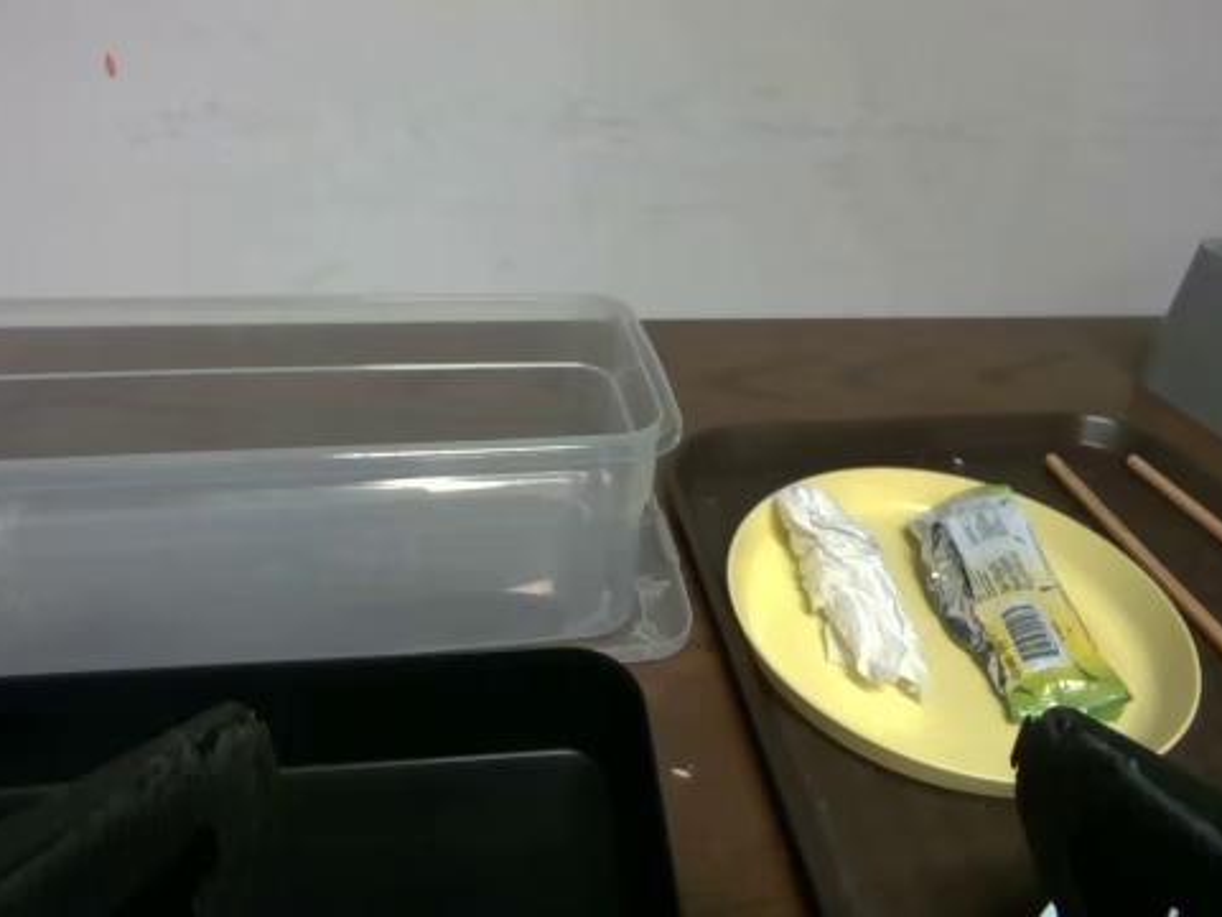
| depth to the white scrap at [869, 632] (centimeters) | 31.9 |
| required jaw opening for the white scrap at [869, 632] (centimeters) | 3.5 |
